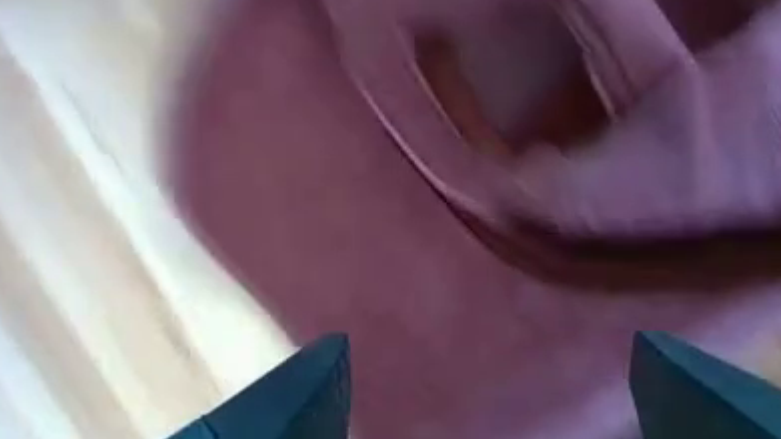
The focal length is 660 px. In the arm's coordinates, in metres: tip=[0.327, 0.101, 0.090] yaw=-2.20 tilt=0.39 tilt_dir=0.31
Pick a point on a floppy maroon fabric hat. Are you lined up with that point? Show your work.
Floppy maroon fabric hat: pixel (607, 159)
Spot straight below the gripper: (576, 281)
Offset right in the image ≈ 0.009 m
Offset up in the image ≈ 0.036 m
Image right, in the arm's axes = (cos(yaw), sin(yaw)) = (cos(-2.20), sin(-2.20)) = (-0.589, -0.808)
Image up, in the arm's axes = (-sin(yaw), cos(yaw)) = (0.808, -0.589)
Move = offset right × image right + offset up × image up = 0.009 × (-0.589, -0.808) + 0.036 × (0.808, -0.589) = (0.024, -0.028) m
New position = tip + move = (0.327, 0.101) + (0.024, -0.028) = (0.351, 0.073) m
Length of the move = √(0.024² + (-0.028)²) = 0.037 m
Lined up (within 0.02 m)? 0.037 ≥ 0.02, so no
